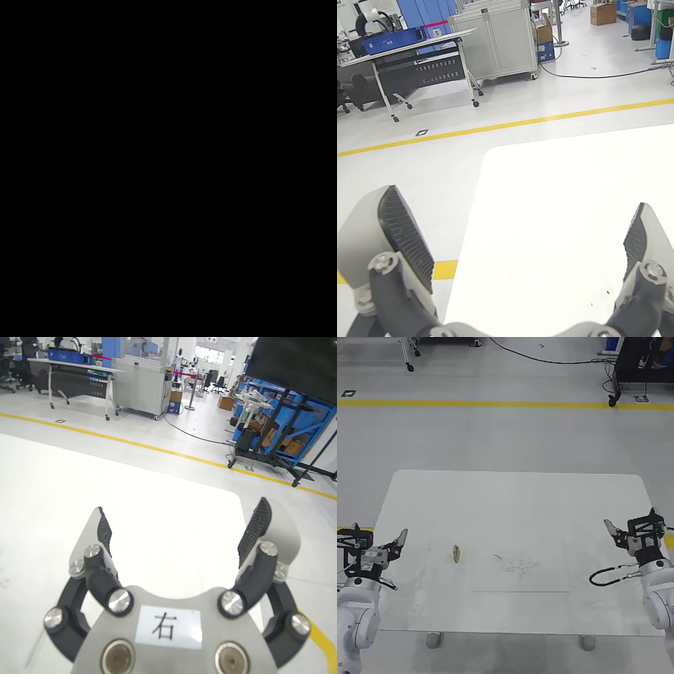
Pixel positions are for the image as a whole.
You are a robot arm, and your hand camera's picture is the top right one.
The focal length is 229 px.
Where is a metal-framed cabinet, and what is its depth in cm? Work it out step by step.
Location: (498, 38)
Opposite edges: (455, 14), (529, 5)
Span in the image = sqrt((529 - 455)^2 + (14 - 5)^2) = 75 px
Actual span ≈ 86.9 cm
Distance = focal length * actual span / span in the image = 229 * 86.9 / 75 = 265.3 cm
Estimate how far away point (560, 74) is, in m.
3.063
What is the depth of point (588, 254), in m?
0.315
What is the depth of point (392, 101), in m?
3.360
